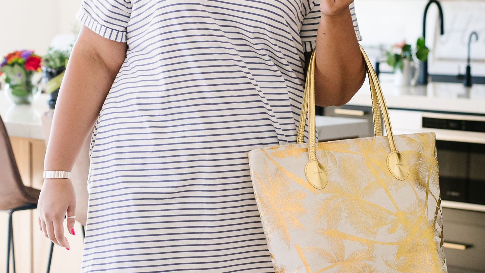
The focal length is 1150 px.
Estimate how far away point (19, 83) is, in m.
4.34
